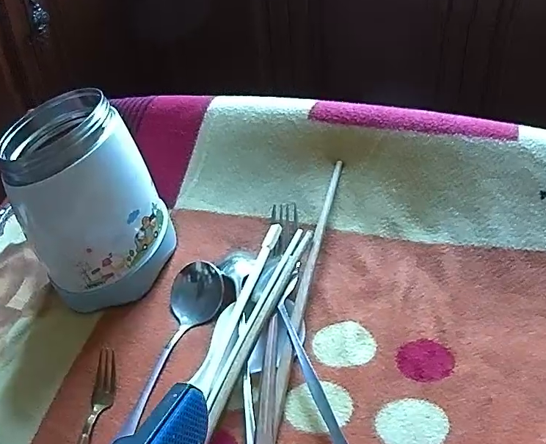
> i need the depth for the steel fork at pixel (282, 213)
around 34cm
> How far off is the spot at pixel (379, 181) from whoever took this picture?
around 32cm
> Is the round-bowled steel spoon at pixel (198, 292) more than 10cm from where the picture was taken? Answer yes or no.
yes
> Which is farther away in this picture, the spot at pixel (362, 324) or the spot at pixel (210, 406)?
the spot at pixel (362, 324)
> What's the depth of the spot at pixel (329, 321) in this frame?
around 27cm
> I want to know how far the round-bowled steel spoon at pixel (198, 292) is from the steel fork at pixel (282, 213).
around 9cm
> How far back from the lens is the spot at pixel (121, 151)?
around 28cm
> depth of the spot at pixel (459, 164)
around 30cm
